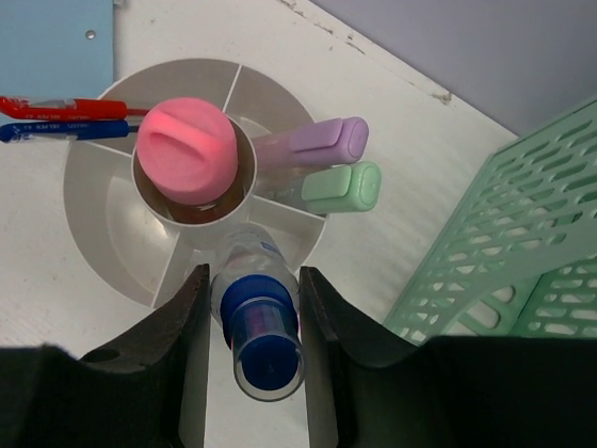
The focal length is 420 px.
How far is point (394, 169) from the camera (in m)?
0.338
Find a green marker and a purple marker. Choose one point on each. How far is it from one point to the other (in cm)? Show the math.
Green marker: at (347, 188), depth ≈ 18.8 cm
Purple marker: at (337, 140), depth ≈ 20.1 cm
Offset in the image plane ≈ 2.4 cm
Depth offset = 20.1 − 18.8 = 1.3 cm
Distance = √(offset in the image plane² + depth offset²) = √(2.4² + 1.3²) = 2.7 cm
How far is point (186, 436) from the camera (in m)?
0.089
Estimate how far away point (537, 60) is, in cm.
28.1
